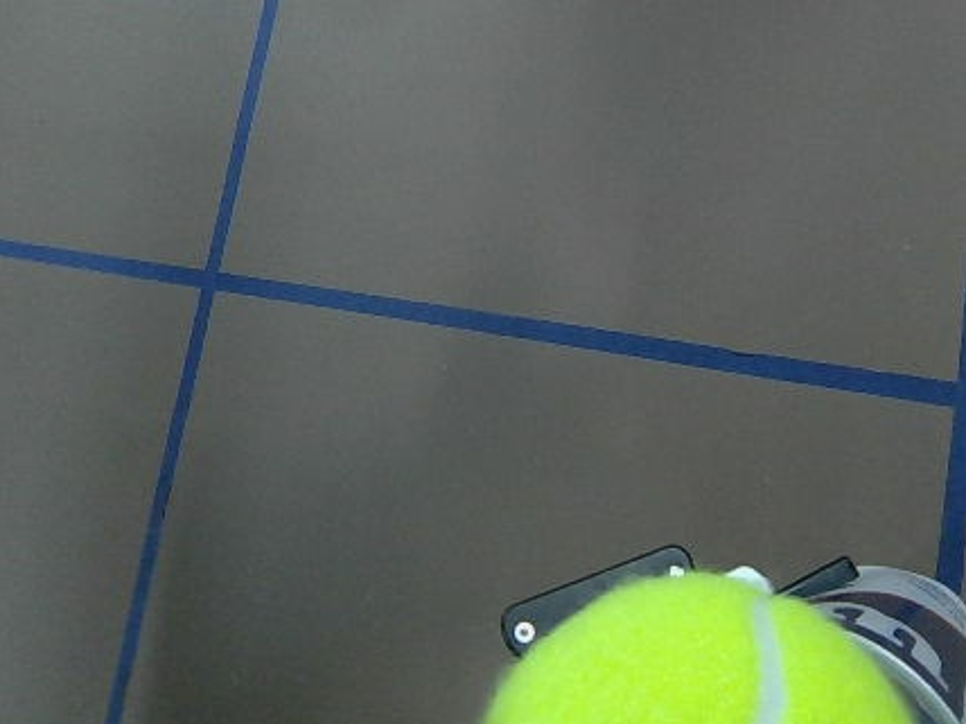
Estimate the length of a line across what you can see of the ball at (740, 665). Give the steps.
Actual size ≈ 5.1 cm
Endpoints: (517, 665), (874, 665)
Apparent size = 874 − 517 = 357 px
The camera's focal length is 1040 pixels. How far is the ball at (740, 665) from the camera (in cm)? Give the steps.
Distance from the camera = focal length × actual size / apparent size = 1040 × 5.1 / 357 = 14.9 cm
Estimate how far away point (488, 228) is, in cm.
51.5
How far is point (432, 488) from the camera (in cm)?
49.9
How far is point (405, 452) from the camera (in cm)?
50.9
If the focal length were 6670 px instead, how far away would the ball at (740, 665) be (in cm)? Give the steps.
Distance from the camera = focal length × actual size / apparent size = 6670 × 5.1 / 357 = 95.3 cm
